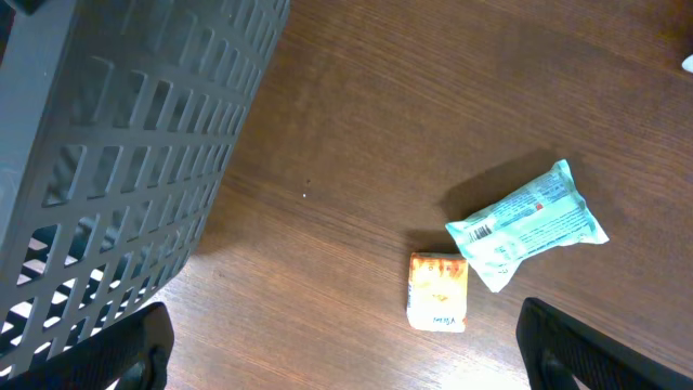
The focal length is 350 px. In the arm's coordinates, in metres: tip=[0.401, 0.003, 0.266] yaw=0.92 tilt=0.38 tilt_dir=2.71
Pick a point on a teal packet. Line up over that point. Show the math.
Teal packet: pixel (543, 218)
Going straight down, the gripper lands at: (369, 207)
Gap right in the image ≈ 0.157 m
Gap up in the image ≈ -0.002 m
Image right, in the arm's axes = (cos(yaw), sin(yaw)) = (cos(0.92), sin(0.92)) = (0.606, 0.796)
Image up, in the arm's axes = (-sin(yaw), cos(yaw)) = (-0.796, 0.606)
Move = gap right · image right + gap up · image up = 0.157 · (0.606, 0.796) + (-0.002) · (-0.796, 0.606) = (0.097, 0.124) m
Goal = tip + move = (0.401, 0.003) + (0.097, 0.124) = (0.498, 0.127) m
Distance to move = √(0.097² + 0.124²) = 0.157 m
Lined up already (within 0.02 m)? 0.157 ≥ 0.02, so no
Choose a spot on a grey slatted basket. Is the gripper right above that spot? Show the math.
Grey slatted basket: pixel (131, 74)
Going straight down, the gripper lands at: (369, 207)
Gap right in the image ≈ -0.099 m
Gap up in the image ≈ 0.080 m
Image right, in the arm's axes = (cos(yaw), sin(yaw)) = (cos(0.92), sin(0.92)) = (0.606, 0.796)
Image up, in the arm's axes = (-sin(yaw), cos(yaw)) = (-0.796, 0.606)
Move = gap right · image right + gap up · image up = -0.099 · (0.606, 0.796) + 0.080 · (-0.796, 0.606) = (-0.124, -0.030) m
Goal = tip + move = (0.401, 0.003) + (-0.124, -0.030) = (0.277, -0.027) m
Distance to move = √((-0.124)² + (-0.030)²) = 0.128 m
Lined up (within 0.02 m)? 0.128 ≥ 0.02, so no
